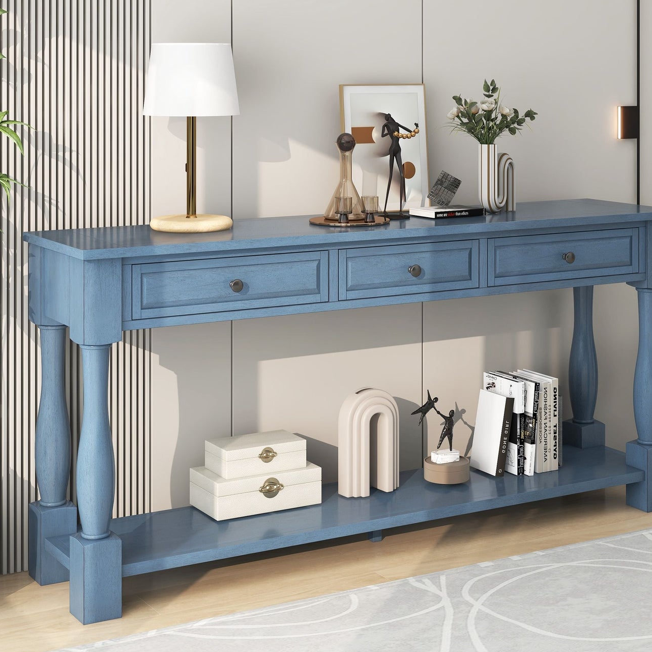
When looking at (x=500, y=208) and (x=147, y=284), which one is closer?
(x=147, y=284)

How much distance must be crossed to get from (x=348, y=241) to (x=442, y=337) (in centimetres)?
84

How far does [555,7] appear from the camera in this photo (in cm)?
355

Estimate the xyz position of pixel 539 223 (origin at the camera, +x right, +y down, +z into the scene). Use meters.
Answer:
(0.60, -0.29, 3.01)

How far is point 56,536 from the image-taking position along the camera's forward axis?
287cm

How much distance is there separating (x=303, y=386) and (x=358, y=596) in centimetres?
76

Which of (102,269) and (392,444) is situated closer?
(102,269)

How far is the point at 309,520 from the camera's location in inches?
116

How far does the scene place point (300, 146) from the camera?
320 cm

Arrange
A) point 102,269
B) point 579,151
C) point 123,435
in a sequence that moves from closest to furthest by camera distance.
point 102,269 → point 123,435 → point 579,151

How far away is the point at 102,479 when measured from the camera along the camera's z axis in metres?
2.59

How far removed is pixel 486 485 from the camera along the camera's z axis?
10.7 feet

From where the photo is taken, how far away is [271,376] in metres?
3.24

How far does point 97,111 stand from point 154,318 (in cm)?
69

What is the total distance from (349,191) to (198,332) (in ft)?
1.99

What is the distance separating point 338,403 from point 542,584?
0.88m

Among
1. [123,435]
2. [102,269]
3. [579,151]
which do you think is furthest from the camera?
[579,151]

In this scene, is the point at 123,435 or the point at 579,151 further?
the point at 579,151

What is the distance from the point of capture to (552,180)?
143 inches

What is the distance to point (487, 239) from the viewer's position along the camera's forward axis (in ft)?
9.81

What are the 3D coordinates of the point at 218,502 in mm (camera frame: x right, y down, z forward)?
(-293, 482, 2917)

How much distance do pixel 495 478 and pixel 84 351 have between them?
1411mm

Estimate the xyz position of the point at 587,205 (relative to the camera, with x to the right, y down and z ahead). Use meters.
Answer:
(0.84, -0.39, 3.43)
